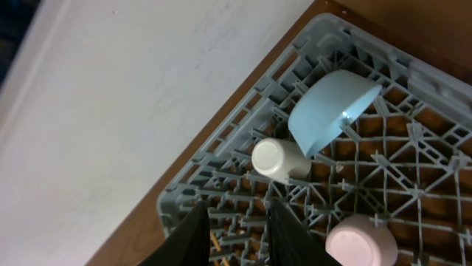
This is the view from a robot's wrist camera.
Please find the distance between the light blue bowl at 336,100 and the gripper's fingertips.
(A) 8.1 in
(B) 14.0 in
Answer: A
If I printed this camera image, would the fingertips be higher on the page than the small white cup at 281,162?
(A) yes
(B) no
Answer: B
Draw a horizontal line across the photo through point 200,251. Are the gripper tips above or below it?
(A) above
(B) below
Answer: A
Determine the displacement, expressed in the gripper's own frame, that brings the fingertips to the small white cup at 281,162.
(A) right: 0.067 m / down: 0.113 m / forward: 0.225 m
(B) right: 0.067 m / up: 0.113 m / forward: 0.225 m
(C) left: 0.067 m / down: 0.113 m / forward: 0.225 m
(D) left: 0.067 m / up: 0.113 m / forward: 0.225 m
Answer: A
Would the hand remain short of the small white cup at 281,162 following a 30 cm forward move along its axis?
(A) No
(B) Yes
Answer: A
